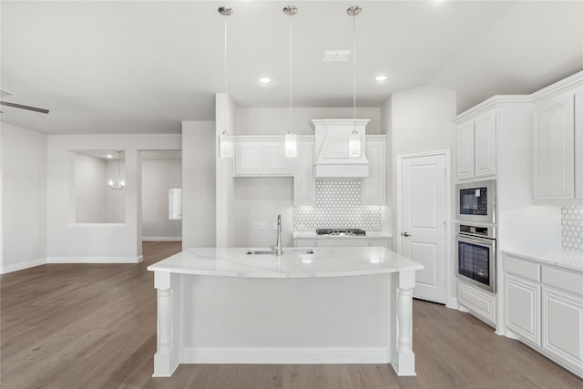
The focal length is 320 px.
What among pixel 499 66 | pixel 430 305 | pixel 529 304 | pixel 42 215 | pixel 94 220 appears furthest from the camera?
pixel 94 220

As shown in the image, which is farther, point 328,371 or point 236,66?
point 236,66

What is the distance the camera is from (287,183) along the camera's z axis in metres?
5.18

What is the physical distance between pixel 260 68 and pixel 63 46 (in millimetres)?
1964

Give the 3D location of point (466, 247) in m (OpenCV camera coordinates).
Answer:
(2.06, 0.62, 3.73)

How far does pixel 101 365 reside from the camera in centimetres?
263

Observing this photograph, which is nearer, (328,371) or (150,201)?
(328,371)

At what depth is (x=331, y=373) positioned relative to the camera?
247cm

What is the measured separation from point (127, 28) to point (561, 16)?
3642 mm

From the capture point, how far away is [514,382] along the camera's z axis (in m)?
2.37

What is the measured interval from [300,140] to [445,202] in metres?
2.19

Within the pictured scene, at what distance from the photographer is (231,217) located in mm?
4727

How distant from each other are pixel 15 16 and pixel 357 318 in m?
3.75

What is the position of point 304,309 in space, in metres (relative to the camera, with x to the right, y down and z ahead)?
(0.11, 0.96, 2.65)

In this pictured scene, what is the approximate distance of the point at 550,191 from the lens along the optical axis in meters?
2.97

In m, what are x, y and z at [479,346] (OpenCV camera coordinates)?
(1.75, 1.41, 2.95)

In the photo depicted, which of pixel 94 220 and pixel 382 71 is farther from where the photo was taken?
pixel 94 220

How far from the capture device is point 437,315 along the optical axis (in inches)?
147

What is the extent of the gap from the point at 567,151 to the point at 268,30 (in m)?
2.86

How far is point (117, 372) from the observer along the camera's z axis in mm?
2521

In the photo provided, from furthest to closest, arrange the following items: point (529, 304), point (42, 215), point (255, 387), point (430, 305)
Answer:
point (42, 215)
point (430, 305)
point (529, 304)
point (255, 387)

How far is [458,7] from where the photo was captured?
2535mm

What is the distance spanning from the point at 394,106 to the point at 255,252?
3.00 metres
